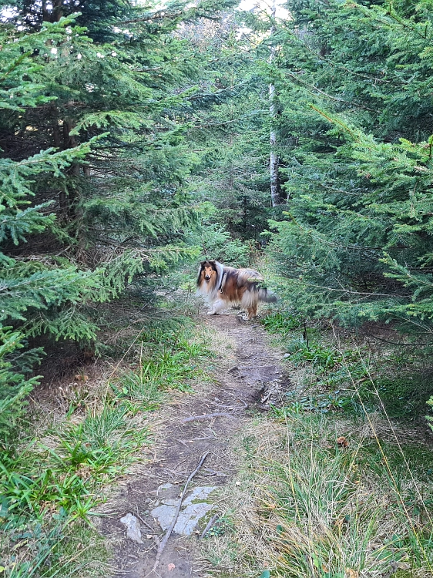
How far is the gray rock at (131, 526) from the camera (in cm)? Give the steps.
Edge pixels: (127, 513), (140, 543)
True size ≈ 28.8 cm
Size in pixels = sqrt((140 - 127)^2 + (543 - 513)^2) = 33 px
Focal length ≈ 360 px
Depth = focal length * true size / size in pixels = 360 * 28.8 / 33 = 314.2 cm
